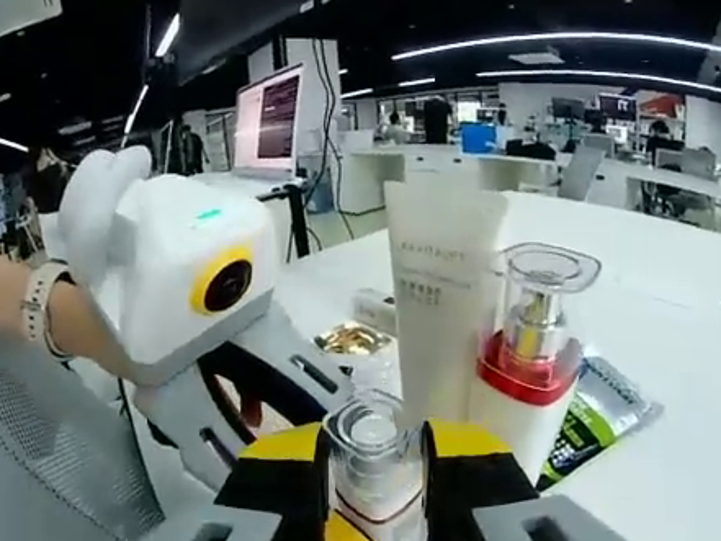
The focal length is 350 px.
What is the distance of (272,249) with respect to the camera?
0.430ft

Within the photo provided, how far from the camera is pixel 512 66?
4.515 m

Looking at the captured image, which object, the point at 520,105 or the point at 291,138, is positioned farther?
the point at 520,105

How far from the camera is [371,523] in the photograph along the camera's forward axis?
106 mm

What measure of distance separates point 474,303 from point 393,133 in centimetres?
452.3

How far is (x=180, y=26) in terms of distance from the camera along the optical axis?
69.9 centimetres

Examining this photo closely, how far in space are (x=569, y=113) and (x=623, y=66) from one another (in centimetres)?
137.2

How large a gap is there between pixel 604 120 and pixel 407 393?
5.236 m

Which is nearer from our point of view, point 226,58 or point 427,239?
point 427,239

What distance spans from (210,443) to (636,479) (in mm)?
263

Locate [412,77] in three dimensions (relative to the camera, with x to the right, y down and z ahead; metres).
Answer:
(0.786, -3.022, 4.765)

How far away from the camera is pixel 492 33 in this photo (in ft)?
12.432

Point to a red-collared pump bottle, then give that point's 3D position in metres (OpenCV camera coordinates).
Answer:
(527, 353), at (0.059, 0.030, 0.111)

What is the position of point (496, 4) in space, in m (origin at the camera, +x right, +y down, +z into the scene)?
(1.546, -3.151, 2.933)

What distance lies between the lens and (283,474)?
0.075 m

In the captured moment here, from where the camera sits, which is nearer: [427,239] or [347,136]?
[427,239]

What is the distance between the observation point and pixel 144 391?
0.364ft

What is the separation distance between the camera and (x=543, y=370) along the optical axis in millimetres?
107
